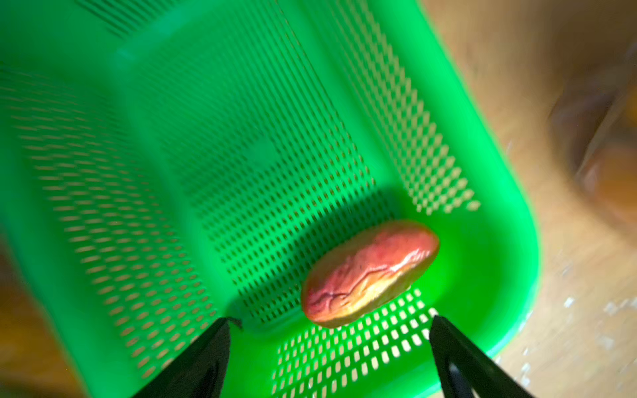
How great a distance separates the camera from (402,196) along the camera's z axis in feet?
0.650

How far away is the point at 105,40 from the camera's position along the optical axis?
20.0 centimetres

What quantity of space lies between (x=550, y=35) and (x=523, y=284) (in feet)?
0.764

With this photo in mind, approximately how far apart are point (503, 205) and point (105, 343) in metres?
0.243

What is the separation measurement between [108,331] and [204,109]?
0.181 m

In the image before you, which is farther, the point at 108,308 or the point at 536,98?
the point at 536,98

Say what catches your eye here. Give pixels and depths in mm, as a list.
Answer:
- mango (369, 272): 169 mm
- green basket (499, 241): 124 mm

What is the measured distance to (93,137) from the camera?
18.9 cm

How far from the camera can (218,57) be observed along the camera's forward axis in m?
0.217

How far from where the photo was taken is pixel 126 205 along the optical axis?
0.188 meters

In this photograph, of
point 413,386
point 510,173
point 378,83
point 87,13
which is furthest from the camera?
point 87,13

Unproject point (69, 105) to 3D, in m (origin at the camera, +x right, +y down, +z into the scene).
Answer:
(-0.214, -0.074, 0.185)

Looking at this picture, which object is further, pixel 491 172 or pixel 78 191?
pixel 78 191

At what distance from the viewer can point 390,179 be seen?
20.4cm

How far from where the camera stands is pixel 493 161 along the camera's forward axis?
0.359 ft

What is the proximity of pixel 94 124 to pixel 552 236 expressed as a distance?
428 mm

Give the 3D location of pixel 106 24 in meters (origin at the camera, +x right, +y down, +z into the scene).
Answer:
(-0.191, -0.143, 0.193)

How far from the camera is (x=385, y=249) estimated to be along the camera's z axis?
0.170 m
